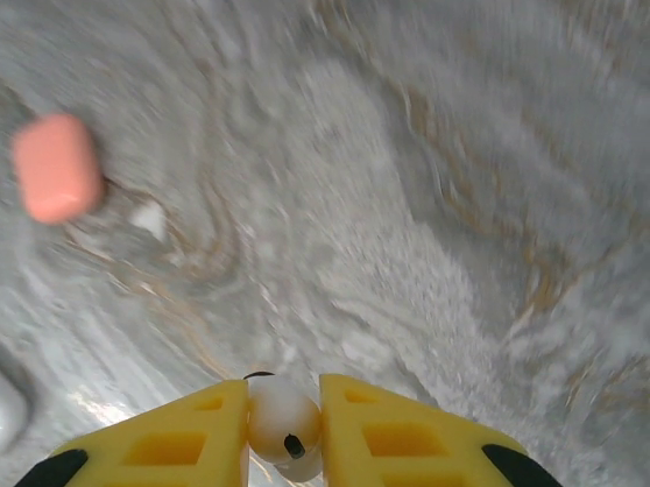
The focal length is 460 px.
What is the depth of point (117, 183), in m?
0.259
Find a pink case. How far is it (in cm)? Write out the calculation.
Pixel: (57, 169)
Edges: (42, 118), (72, 218)
Apparent span = √((72 - 42)² + (218 - 118)²) = 104 px
Real span ≈ 6.0 cm
Distance from the camera = focal length × real span / apparent span = 460 × 6.0 / 104 = 26.5 cm
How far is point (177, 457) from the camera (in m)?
0.073
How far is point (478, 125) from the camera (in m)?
0.219
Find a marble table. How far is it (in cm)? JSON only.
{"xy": [429, 180], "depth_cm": 22.1}
